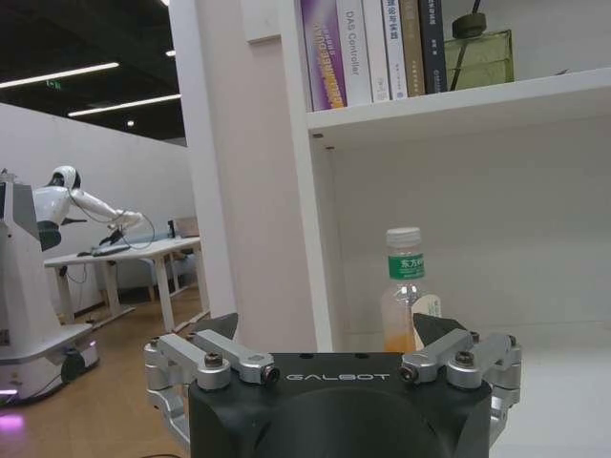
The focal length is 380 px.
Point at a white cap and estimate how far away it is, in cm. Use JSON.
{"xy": [402, 238], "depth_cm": 43.1}
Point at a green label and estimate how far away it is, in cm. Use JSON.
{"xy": [404, 267], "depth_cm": 43.1}
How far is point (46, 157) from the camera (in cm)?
378.5
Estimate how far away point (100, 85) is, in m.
6.419
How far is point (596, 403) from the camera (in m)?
0.401
